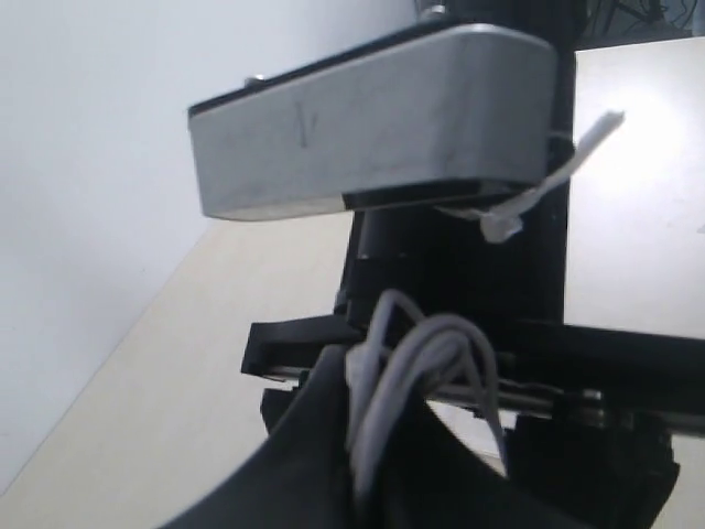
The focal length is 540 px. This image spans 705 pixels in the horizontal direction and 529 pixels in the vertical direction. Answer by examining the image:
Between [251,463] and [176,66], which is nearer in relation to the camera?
[251,463]

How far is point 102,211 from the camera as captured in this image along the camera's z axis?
2.294 ft

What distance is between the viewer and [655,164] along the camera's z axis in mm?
637

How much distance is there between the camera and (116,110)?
703 mm

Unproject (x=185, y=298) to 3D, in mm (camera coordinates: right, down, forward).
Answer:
(-231, 81, 760)

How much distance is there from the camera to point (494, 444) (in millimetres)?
467

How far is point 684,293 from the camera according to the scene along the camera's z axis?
509 mm

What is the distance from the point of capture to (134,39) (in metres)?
0.72

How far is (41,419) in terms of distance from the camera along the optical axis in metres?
0.65

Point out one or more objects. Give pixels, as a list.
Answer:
- white earphone cable (424, 357)
- white zip tie (551, 177)

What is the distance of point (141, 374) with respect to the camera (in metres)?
0.68

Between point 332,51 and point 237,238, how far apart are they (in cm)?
51.2

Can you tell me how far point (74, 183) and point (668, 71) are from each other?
79.4 cm

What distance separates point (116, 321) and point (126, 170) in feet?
0.66

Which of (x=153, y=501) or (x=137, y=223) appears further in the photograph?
(x=137, y=223)

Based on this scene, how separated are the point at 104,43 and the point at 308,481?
0.74 meters

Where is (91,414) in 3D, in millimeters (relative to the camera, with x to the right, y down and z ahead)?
(-312, 210, 659)
